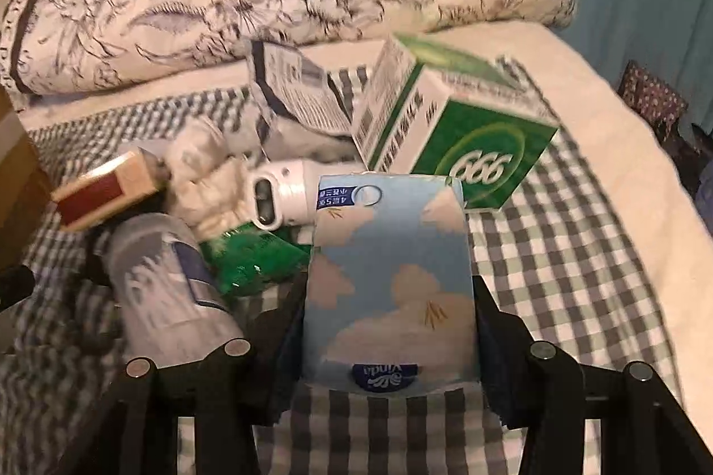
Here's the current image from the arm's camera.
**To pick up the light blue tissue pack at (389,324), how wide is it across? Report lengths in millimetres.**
50 mm

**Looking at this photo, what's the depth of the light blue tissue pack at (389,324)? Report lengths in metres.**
0.094 m

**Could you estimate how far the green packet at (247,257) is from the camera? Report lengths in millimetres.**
182 mm

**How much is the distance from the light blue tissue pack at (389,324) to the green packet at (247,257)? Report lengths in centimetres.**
11.8 cm

